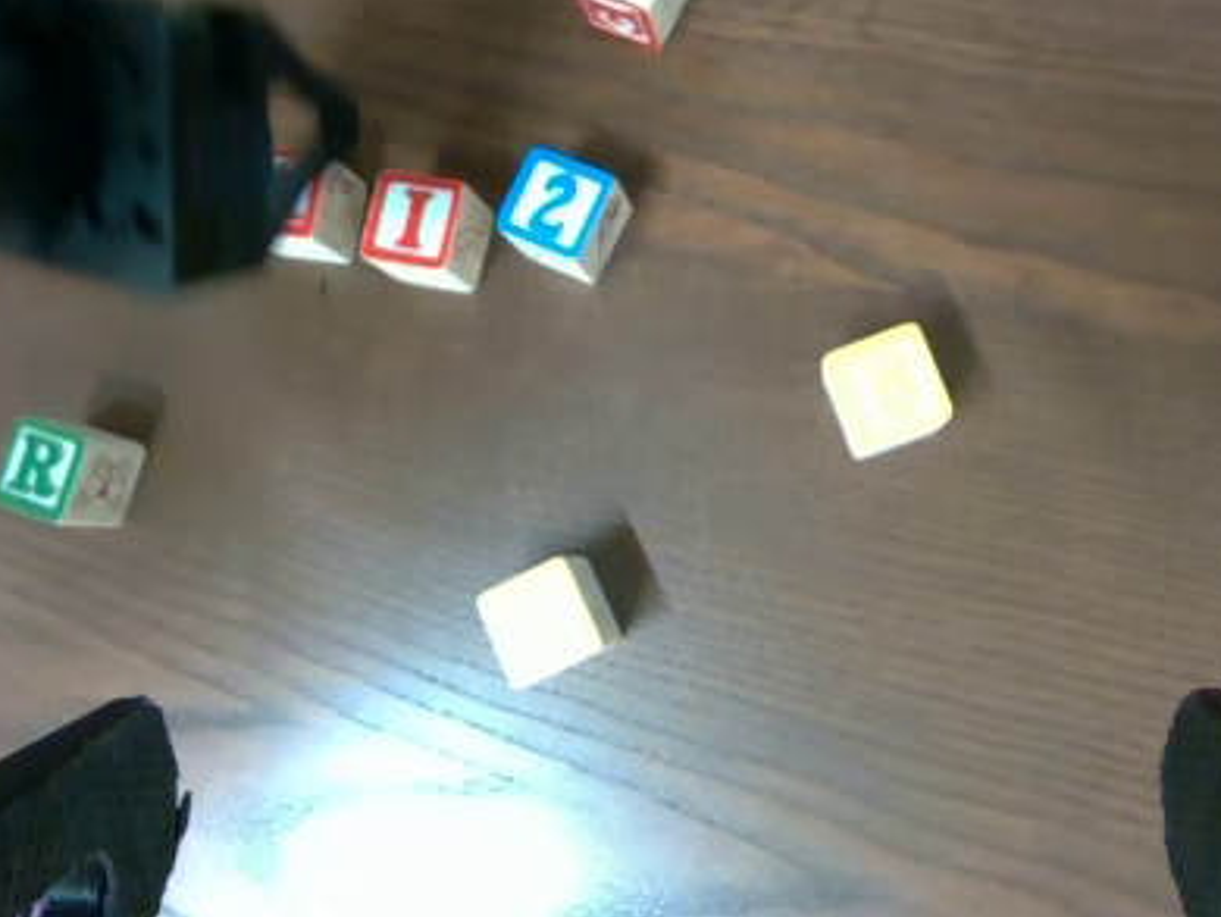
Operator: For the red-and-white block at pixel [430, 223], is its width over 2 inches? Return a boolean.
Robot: False
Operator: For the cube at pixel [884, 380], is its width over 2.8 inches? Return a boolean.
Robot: False
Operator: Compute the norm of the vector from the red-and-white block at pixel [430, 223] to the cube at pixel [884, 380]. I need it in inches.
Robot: Straight line: 5.8 inches.
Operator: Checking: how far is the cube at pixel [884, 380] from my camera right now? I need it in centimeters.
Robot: Roughly 29.0 centimeters.
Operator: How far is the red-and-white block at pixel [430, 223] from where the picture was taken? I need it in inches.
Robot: I'd estimate 12.6 inches.
